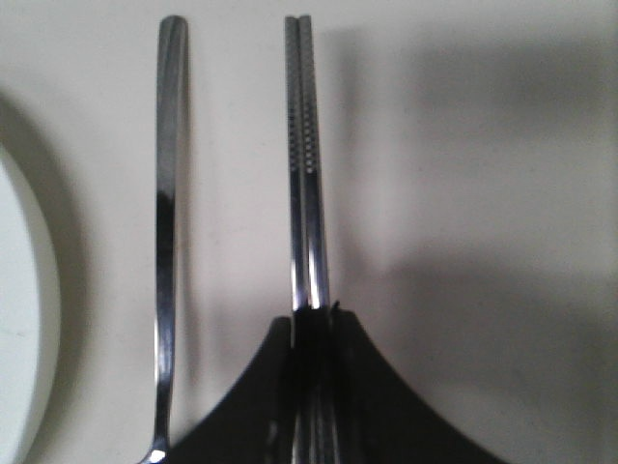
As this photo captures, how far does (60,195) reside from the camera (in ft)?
0.551

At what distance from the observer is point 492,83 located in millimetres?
141

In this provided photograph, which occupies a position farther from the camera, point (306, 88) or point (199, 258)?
point (199, 258)

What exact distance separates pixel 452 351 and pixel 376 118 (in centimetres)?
7.3

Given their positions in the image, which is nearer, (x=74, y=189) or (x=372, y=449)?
(x=372, y=449)

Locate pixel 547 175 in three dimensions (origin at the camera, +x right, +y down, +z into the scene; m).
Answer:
(0.069, -0.013, 0.137)

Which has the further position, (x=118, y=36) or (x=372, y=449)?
(x=118, y=36)

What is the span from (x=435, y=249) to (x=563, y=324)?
0.040m

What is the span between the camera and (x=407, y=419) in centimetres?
7.1

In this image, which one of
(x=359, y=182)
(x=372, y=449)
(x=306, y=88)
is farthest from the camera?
(x=359, y=182)

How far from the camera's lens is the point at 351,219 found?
148 mm

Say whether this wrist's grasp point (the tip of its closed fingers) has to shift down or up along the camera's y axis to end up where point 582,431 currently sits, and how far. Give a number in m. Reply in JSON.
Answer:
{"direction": "down", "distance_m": 0.025}

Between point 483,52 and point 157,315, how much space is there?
130 mm

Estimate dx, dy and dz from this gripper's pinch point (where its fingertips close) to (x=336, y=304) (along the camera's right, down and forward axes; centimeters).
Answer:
(0.6, -0.8, 1.7)

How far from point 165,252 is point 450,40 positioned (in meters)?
0.112

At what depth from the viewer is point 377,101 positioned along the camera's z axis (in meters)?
0.148

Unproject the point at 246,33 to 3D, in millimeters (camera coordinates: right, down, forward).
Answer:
(-20, -62, 158)

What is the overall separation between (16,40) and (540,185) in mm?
185

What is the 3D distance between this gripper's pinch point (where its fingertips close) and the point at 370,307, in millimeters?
33

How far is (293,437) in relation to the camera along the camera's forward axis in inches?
2.64

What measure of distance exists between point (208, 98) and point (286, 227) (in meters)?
0.051

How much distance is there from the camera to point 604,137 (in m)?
0.131

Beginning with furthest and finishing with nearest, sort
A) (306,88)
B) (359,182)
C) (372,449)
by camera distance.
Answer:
(359,182) → (306,88) → (372,449)

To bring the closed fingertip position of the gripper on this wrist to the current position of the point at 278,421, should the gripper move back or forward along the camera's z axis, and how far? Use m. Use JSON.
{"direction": "back", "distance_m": 0.044}

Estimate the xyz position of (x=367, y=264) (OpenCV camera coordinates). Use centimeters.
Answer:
(1.9, 1.3, 14.6)

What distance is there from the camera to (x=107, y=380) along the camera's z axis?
6.35 inches

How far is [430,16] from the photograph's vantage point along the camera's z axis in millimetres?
146
